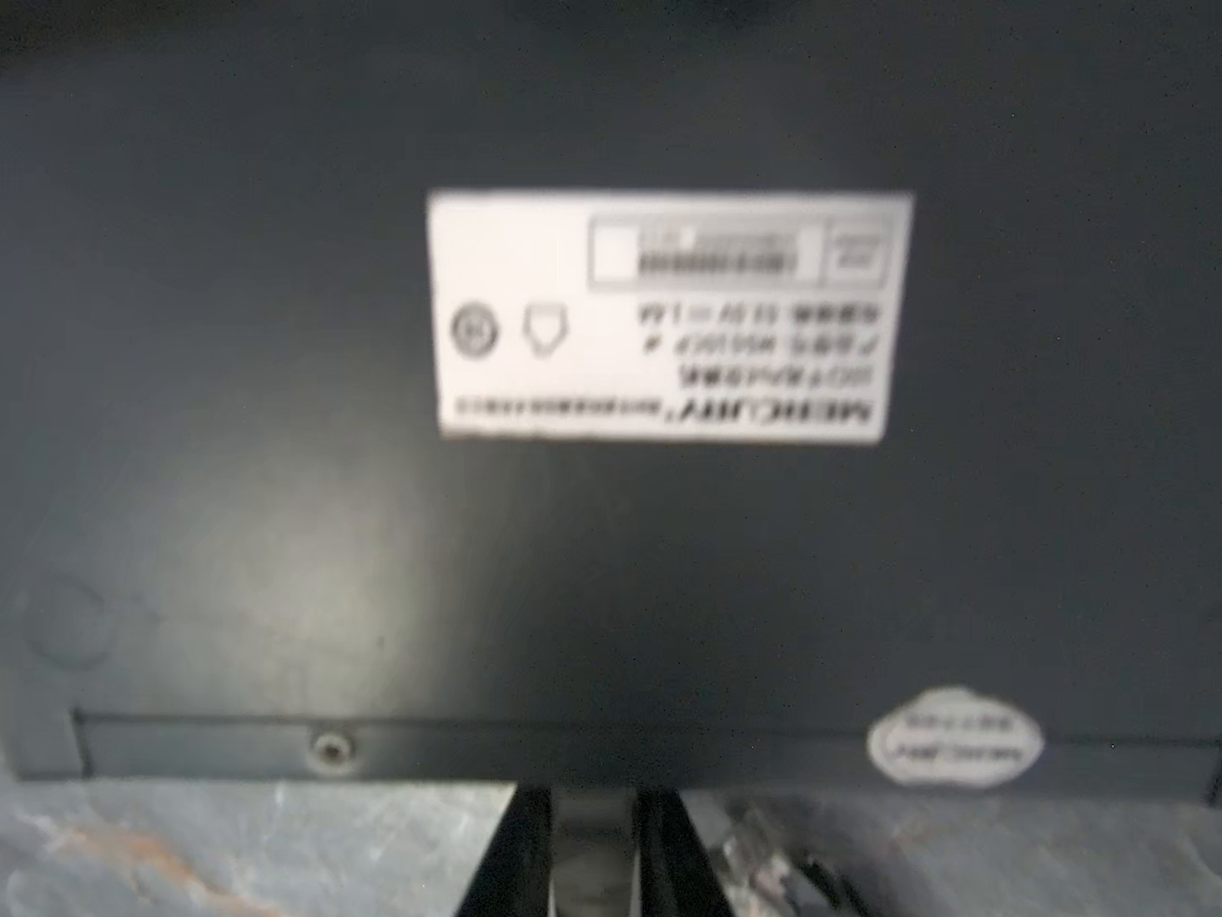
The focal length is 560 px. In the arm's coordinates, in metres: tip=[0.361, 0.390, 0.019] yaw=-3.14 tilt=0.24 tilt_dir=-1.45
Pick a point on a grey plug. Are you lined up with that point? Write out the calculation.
Grey plug: at (595, 884)
Going straight down, the gripper lands at: (585, 803)
Error right in the image ≈ 0.002 m
Error up in the image ≈ -0.004 m
Image right, in the arm's axes = (cos(yaw), sin(yaw)) = (cos(-3.14), sin(-3.14)) = (-1.000, -0.002)
Image up, in the arm's axes = (-sin(yaw), cos(yaw)) = (0.002, -1.000)
Move = error right · image right + error up · image up = 0.002 · (-1.000, -0.002) + (-0.004) · (0.002, -1.000) = (-0.002, 0.004) m
New position = tip + move = (0.361, 0.390) + (-0.002, 0.004) = (0.359, 0.394) m
Distance to move = √((-0.002)² + 0.004²) = 0.004 m
Lined up (within 0.02 m)? 0.004 < 0.02, so yes
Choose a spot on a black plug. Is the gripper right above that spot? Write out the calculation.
Black plug: at (822, 902)
Going straight down, the gripper lands at: (585, 803)
Error right in the image ≈ 0.040 m
Error up in the image ≈ -0.017 m
Image right, in the arm's axes = (cos(yaw), sin(yaw)) = (cos(-3.14), sin(-3.14)) = (-1.000, -0.002)
Image up, in the arm's axes = (-sin(yaw), cos(yaw)) = (0.002, -1.000)
Move = error right · image right + error up · image up = 0.040 · (-1.000, -0.002) + (-0.017) · (0.002, -1.000) = (-0.040, 0.017) m
New position = tip + move = (0.361, 0.390) + (-0.040, 0.017) = (0.321, 0.407) m
Distance to move = √((-0.040)² + 0.017²) = 0.043 m
Lined up (within 0.02 m)? 0.043 ≥ 0.02, so no
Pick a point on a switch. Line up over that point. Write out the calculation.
Switch: at (303, 434)
Going straight down, the gripper lands at: (585, 803)
Error right in the image ≈ -0.029 m
Error up in the image ≈ 0.061 m
Image right, in the arm's axes = (cos(yaw), sin(yaw)) = (cos(-3.14), sin(-3.14)) = (-1.000, -0.002)
Image up, in the arm's axes = (-sin(yaw), cos(yaw)) = (0.002, -1.000)
Move = error right · image right + error up · image up = -0.029 · (-1.000, -0.002) + 0.061 · (0.002, -1.000) = (0.029, -0.061) m
New position = tip + move = (0.361, 0.390) + (0.029, -0.061) = (0.390, 0.329) m
Distance to move = √(0.029² + (-0.061)²) = 0.068 m
Lined up to begin with (within 0.02 m)? 0.068 ≥ 0.02, so no
